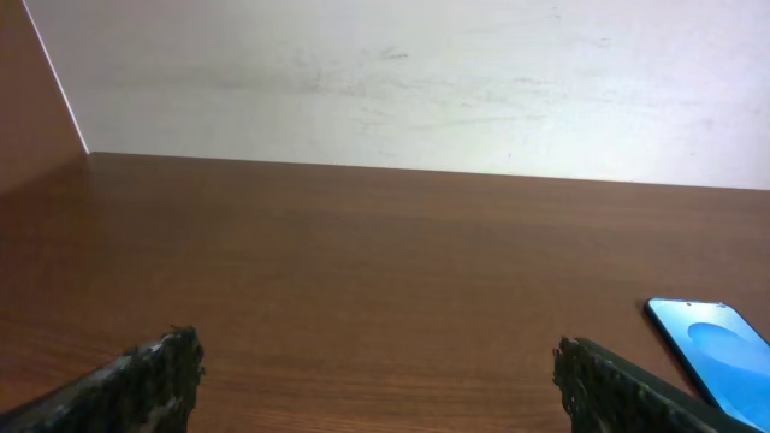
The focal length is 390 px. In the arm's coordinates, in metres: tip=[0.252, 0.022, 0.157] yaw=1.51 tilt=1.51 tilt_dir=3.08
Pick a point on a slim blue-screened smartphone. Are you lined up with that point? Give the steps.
Slim blue-screened smartphone: at (720, 348)
Going straight down, the gripper lands: below the image
Offset right in the image ≈ 0.269 m
Offset up in the image ≈ 0.151 m
Image right, in the arm's axes = (cos(yaw), sin(yaw)) = (cos(1.51), sin(1.51)) = (0.061, 0.998)
Image up, in the arm's axes = (-sin(yaw), cos(yaw)) = (-0.998, 0.061)
Move = offset right × image right + offset up × image up = 0.269 × (0.061, 0.998) + 0.151 × (-0.998, 0.061) = (-0.134, 0.278) m
New position = tip + move = (0.252, 0.022) + (-0.134, 0.278) = (0.118, 0.300) m
Length of the move = √((-0.134)² + 0.278²) = 0.309 m
Lined up (within 0.02 m)? 0.309 ≥ 0.02, so no
